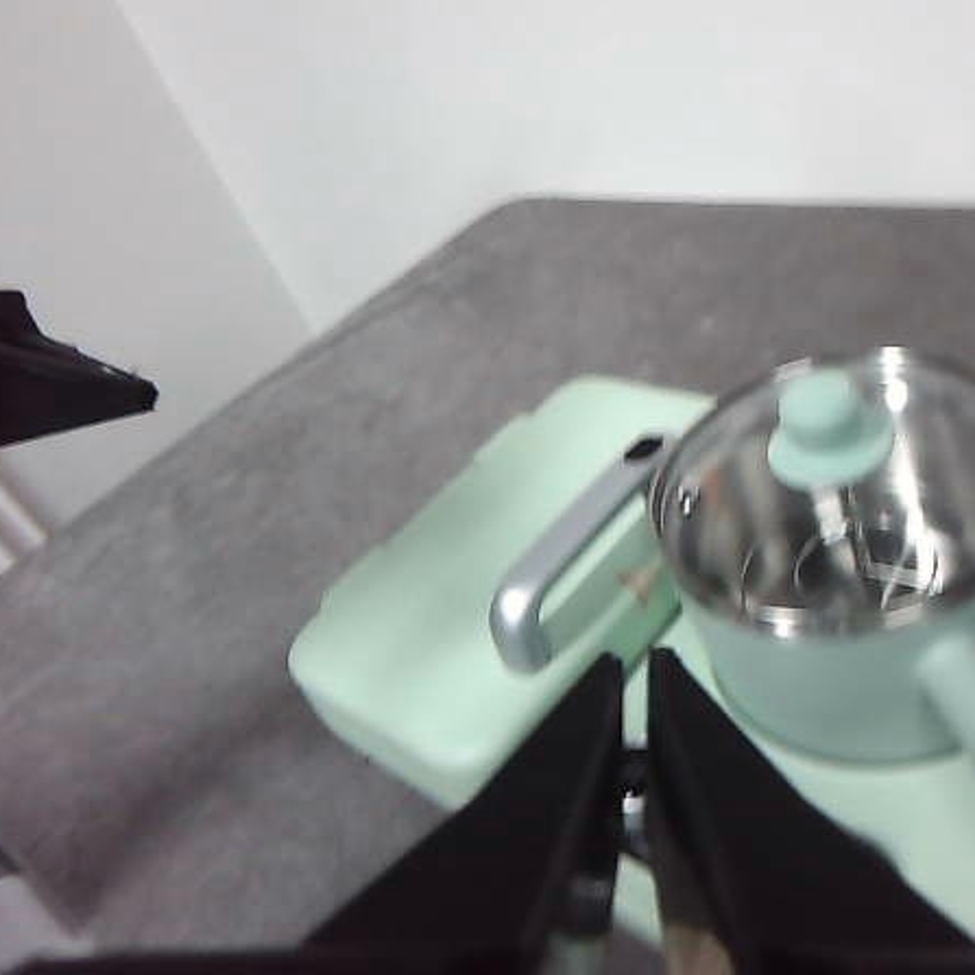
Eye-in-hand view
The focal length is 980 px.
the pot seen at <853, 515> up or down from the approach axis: Down.
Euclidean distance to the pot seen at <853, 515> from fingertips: 30.4 centimetres.
